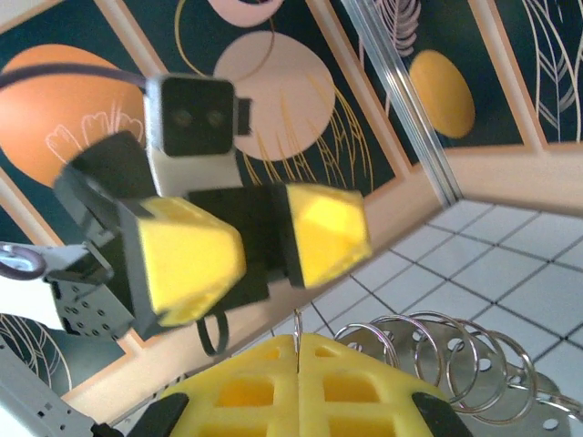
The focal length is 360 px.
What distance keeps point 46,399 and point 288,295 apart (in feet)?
1.54

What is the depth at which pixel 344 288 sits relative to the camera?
735 mm

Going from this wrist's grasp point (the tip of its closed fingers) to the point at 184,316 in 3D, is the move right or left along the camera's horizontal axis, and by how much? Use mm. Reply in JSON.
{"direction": "left", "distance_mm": 43}

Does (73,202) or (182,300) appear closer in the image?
(182,300)

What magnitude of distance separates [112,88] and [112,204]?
531 millimetres

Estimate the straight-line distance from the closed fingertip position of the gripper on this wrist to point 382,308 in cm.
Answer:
54.8

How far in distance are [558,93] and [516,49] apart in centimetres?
8.3

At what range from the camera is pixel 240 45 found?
27.61 inches

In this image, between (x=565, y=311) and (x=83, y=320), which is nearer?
(x=83, y=320)

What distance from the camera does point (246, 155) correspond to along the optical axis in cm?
73.9

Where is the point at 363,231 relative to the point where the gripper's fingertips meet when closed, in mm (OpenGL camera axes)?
(31, 30, -69)

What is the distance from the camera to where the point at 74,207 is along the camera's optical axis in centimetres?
26.0

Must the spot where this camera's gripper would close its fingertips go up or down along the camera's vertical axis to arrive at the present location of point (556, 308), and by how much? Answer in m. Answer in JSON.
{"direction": "down", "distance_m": 0.067}

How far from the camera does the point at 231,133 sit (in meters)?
0.20

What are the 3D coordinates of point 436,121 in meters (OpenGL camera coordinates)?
(0.305, 0.211, -0.750)

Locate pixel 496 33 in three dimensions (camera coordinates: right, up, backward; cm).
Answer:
(29.4, 27.2, -51.2)

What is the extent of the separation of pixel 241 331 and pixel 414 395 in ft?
2.53

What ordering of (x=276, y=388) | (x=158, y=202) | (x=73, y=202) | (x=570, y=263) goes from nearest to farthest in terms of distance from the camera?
1. (x=276, y=388)
2. (x=158, y=202)
3. (x=73, y=202)
4. (x=570, y=263)

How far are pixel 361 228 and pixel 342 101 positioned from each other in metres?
0.66

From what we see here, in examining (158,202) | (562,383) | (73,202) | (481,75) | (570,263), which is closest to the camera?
(158,202)

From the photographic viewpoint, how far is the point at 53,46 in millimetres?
630

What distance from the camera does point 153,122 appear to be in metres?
0.18

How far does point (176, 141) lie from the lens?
188 millimetres

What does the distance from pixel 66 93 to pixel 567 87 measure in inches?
31.23

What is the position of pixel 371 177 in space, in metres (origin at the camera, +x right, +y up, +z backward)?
(0.179, 0.099, -0.804)

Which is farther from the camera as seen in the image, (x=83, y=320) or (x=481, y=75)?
(x=481, y=75)

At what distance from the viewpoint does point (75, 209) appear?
0.860 ft
